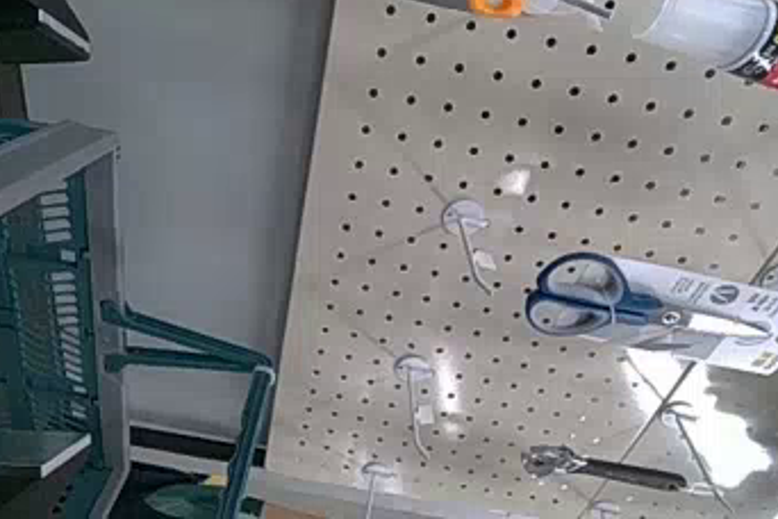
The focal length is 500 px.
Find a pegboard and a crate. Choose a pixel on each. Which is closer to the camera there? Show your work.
Pegboard: pixel (626, 155), depth ≈ 38.0 cm
Crate: pixel (5, 285), depth ≈ 33.3 cm
Compare the depths: 33.3 < 38.0
Closer to the camera: crate
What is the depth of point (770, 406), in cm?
49.4
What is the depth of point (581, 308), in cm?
34.6
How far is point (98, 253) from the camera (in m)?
0.317
